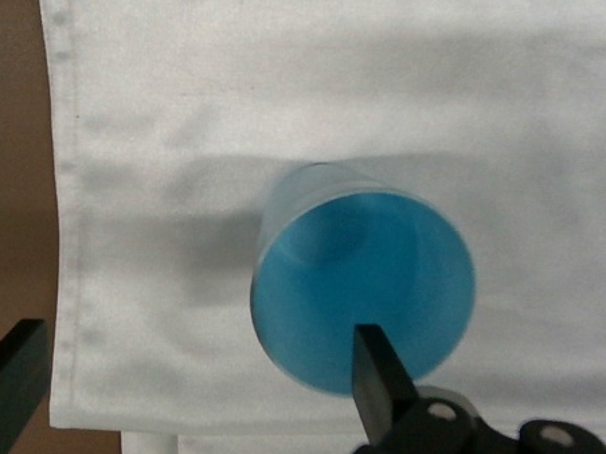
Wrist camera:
Which way, right or left, is the wrong direction to pan the camera to centre the white cloth at (x=422, y=3)?
(a) right (b) left
b
Would lifting the white cloth at (x=422, y=3) straight up in the picture leave it on the left side of the image?
(a) yes (b) no
b
